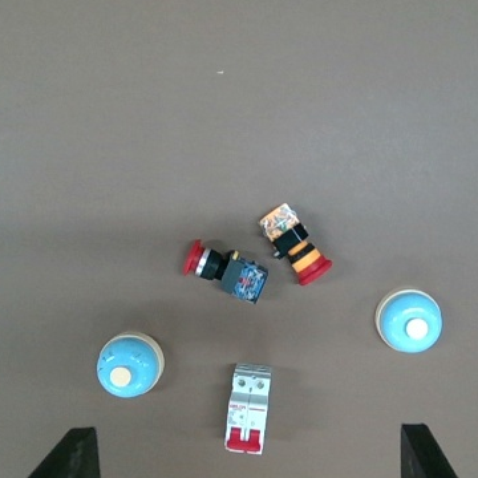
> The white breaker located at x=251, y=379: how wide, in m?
0.036 m.
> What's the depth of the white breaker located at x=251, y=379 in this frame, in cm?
48.6 cm.
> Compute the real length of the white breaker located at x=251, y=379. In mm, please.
79 mm.
